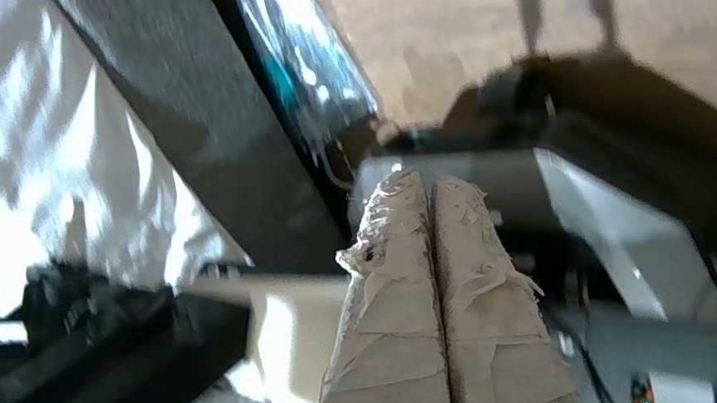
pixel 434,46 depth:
81.8 cm
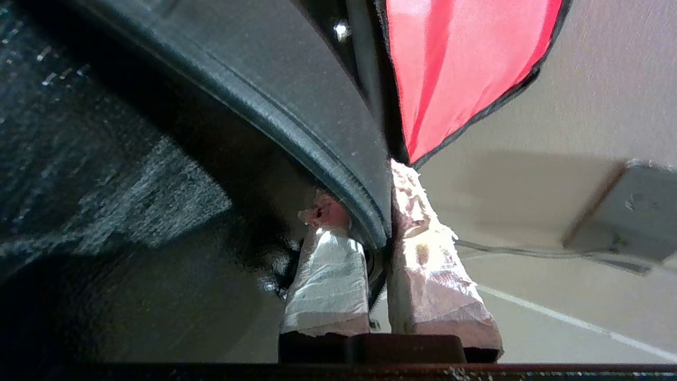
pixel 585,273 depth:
49.5 cm
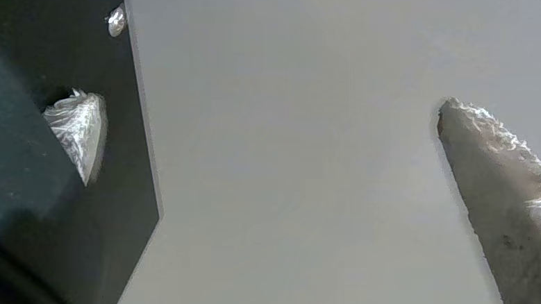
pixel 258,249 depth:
36.1 cm
